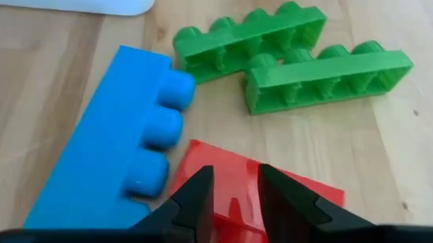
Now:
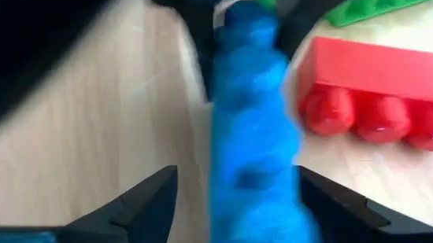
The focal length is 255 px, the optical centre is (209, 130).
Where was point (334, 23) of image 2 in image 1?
[249, 109]
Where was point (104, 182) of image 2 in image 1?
out of view
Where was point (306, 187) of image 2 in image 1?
on the gripper
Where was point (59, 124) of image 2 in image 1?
out of view
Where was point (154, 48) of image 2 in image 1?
[53, 106]
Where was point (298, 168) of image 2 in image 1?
on the gripper
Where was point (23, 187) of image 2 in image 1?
out of view
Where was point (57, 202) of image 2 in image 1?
out of view
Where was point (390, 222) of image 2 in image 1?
on the gripper
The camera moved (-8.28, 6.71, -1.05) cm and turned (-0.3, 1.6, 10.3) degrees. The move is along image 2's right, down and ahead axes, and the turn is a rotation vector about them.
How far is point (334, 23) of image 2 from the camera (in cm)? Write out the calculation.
Match in image 1: (249, 109)
Lens distortion: small
Corrected for the turn = (249, 109) rotated by (0.3, -1.6, -10.3) degrees = (237, 102)
Shift in x = 237 − 334 = -97 px
Pixels from centre = 237 − 209 = 28 px
Depth = (focal length × move right − pixels from centre × move ahead) / shift = (255 × (-8.28) − 28 × (-1.05)) / (-97) = (-2111.4 − (-29.4)) / (-97) = -2082 / (-97) = 21.5 cm
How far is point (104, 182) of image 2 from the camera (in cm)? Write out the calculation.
Match in image 1: out of view, so can't triangulate
Depth ≈ 15.2 cm
